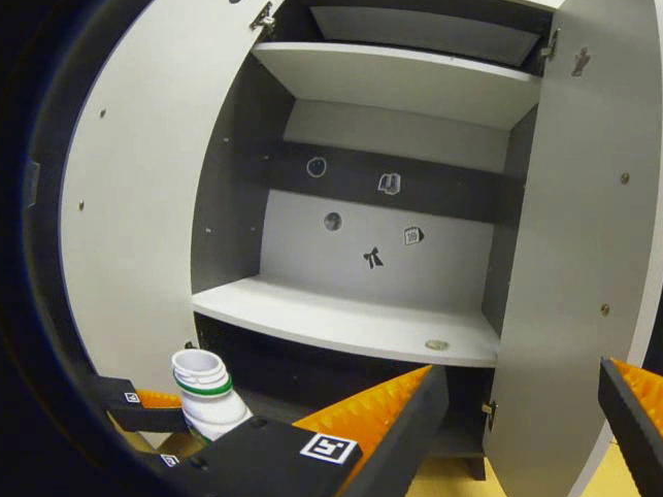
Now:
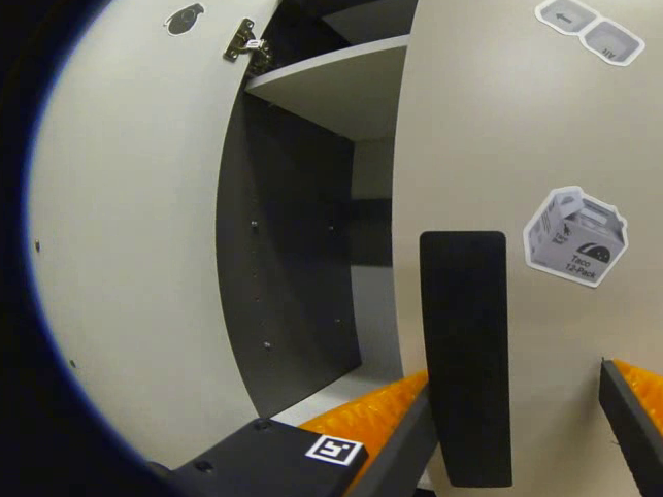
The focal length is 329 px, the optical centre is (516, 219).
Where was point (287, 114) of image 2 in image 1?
[265, 71]
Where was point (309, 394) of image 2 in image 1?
[222, 283]
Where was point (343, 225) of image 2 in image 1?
[275, 157]
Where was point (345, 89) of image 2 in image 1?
[312, 66]
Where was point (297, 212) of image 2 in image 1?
[250, 142]
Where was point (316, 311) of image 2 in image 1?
[241, 217]
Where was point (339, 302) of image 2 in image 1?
[256, 216]
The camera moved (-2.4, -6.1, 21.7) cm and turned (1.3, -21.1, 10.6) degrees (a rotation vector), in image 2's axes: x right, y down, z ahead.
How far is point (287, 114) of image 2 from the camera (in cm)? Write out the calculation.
In image 1: (265, 71)
Lens distortion: too large to triangulate
Depth by eye ~ 32.3 cm
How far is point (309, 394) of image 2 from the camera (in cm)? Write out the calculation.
In image 1: (222, 283)
Lens distortion: too large to triangulate
Depth by eye ~ 32.0 cm
